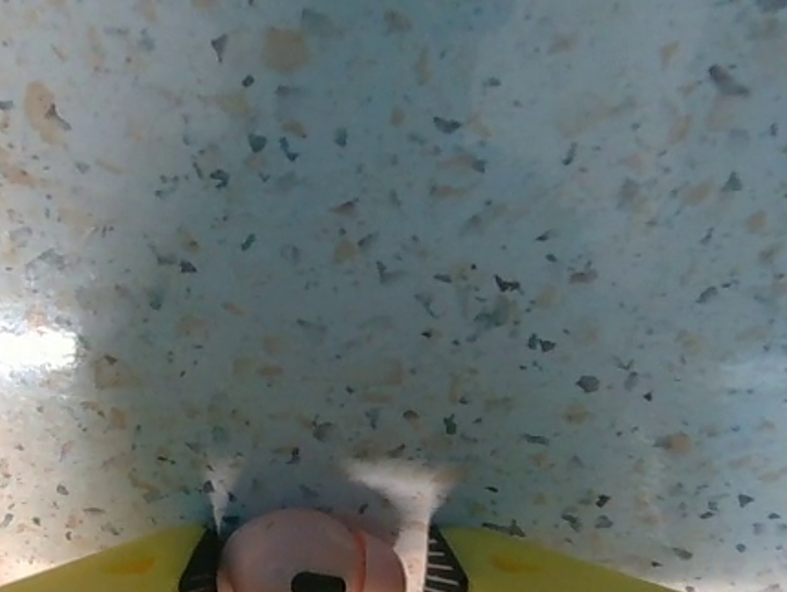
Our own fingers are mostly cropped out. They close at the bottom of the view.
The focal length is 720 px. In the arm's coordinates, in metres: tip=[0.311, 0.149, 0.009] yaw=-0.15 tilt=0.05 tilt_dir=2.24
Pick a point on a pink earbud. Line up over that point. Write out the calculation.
Pink earbud: pixel (312, 580)
Where the gripper would land: (320, 563)
Gap right in the image ~ 0.000 m
Gap up in the image ~ 0.009 m (measured parallel to the ground, though from here the point appears below the landing spot)
Image right, in the arm's axes = (cos(yaw), sin(yaw)) = (cos(-0.15), sin(-0.15)) = (0.989, -0.149)
Image up, in the arm's axes = (-sin(yaw), cos(yaw)) = (0.149, 0.989)
Move = gap right * image right + gap up * image up = 0.000 * (0.989, -0.149) + 0.009 * (0.149, 0.989) = (0.001, 0.009) m
Goal = tip + move = (0.311, 0.149) + (0.001, 0.009) = (0.312, 0.158) m
Distance to move = sqrt(0.001**2 + 0.009**2) = 0.009 m
Lined up before the move (within 0.02 m)? 0.009 < 0.02, so yes
